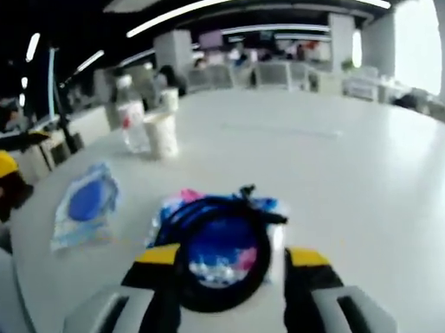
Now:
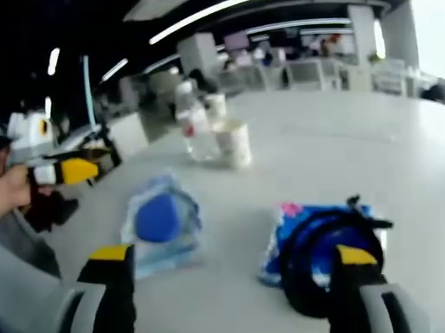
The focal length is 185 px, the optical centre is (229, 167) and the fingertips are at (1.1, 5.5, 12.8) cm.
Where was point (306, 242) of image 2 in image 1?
[181, 228]
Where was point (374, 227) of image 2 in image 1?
[267, 222]
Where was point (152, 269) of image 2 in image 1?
[68, 243]
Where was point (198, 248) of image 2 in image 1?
[106, 227]
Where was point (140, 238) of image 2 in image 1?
[70, 217]
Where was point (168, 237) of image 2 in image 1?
[89, 217]
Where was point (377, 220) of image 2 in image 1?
[268, 212]
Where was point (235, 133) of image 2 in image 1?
[160, 125]
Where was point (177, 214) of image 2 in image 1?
[100, 198]
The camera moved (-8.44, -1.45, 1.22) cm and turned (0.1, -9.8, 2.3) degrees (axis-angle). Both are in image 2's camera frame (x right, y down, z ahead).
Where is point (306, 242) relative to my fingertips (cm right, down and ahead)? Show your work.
In image 1: (181, 228)
Lens distortion: too large to triangulate
Depth ~ 15.9 cm
Right of the camera ~ 7.6 cm
Down from the camera ~ 7.3 cm
Offset = (right, down, depth) - fingertips = (7.6, 7.3, 15.9) - (1.1, 5.5, 12.8) = (6.5, 1.8, 3.1) cm
Would closing now pinch that exact spot? no
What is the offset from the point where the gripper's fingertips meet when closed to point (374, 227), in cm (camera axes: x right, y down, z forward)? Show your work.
In image 1: (267, 222)
Lens distortion: too large to triangulate
Depth ~ 13.3 cm
Right of the camera ~ 14.3 cm
Down from the camera ~ 5.9 cm
Offset = (right, down, depth) - fingertips = (14.3, 5.9, 13.3) - (1.1, 5.5, 12.8) = (13.2, 0.4, 0.5) cm
Would closing now pinch that exact spot? no
